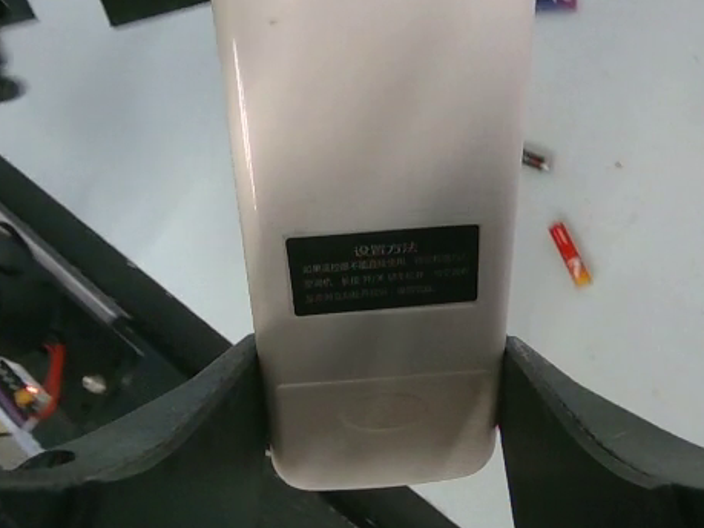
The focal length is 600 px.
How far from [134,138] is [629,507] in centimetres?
52.9

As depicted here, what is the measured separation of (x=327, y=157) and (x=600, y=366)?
11.90 inches

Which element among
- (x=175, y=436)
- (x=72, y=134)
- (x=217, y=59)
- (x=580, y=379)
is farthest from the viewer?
(x=72, y=134)

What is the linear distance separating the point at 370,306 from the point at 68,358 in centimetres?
43.9

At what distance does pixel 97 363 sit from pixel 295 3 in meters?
0.439

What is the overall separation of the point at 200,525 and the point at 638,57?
0.408 meters

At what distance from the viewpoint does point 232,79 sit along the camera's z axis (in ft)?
0.338

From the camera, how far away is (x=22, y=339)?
45.9 cm

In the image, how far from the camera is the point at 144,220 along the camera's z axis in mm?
503

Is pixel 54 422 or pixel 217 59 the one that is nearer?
pixel 54 422

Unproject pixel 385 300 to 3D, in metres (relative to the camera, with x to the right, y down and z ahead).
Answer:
(0.007, 0.007, 0.117)

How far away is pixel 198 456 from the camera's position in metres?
0.090

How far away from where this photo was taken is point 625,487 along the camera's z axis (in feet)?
0.211

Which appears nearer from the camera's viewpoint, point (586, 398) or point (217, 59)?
point (586, 398)

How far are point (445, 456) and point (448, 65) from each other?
0.082 m

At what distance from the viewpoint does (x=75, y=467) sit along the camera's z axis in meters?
0.075

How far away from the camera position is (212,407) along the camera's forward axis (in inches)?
3.94

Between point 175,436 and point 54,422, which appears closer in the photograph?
point 175,436

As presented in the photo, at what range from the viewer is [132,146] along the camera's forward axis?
0.526m

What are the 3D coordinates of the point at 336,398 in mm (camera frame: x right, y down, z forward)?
(-3, 28, 125)

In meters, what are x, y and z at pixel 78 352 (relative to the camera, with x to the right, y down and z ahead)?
(-0.216, 0.070, 0.484)

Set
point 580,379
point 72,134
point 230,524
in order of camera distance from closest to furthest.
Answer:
point 230,524, point 580,379, point 72,134

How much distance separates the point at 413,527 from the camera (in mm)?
374
